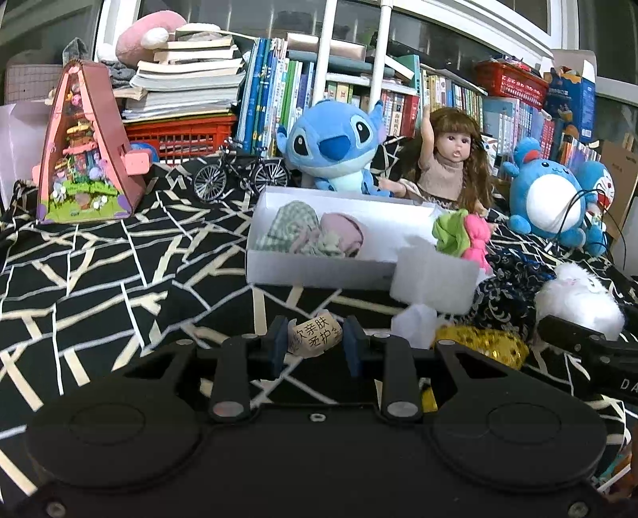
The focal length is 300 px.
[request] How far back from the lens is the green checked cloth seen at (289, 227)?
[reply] approx. 29 cm
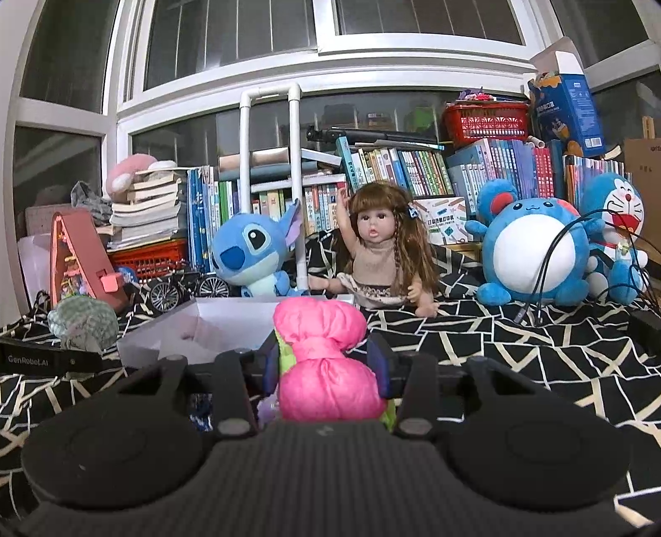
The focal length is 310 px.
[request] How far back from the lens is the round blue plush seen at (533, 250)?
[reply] approx. 41 cm
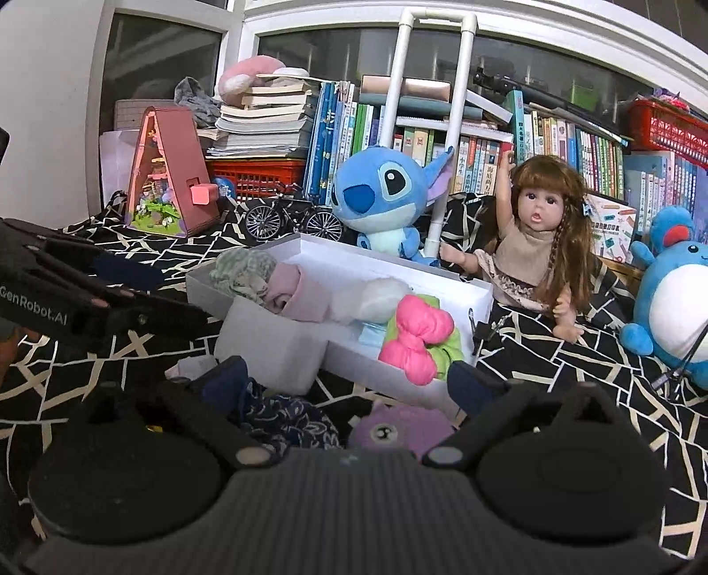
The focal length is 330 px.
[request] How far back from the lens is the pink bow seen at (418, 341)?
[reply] approx. 23 cm
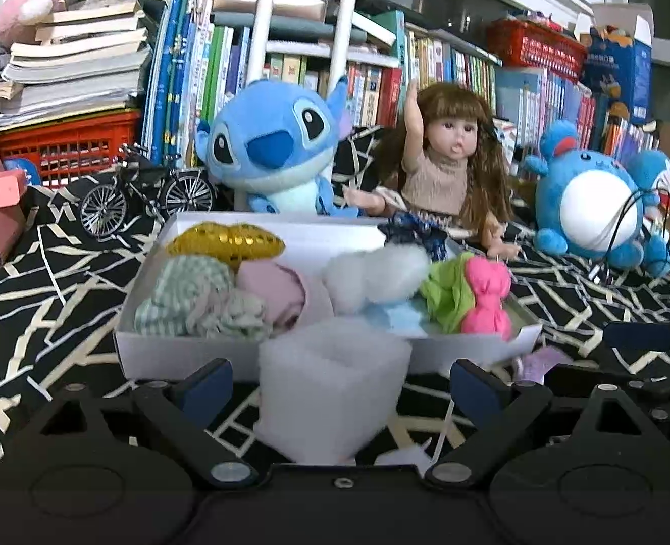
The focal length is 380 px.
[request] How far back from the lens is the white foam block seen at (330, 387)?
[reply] approx. 15 cm
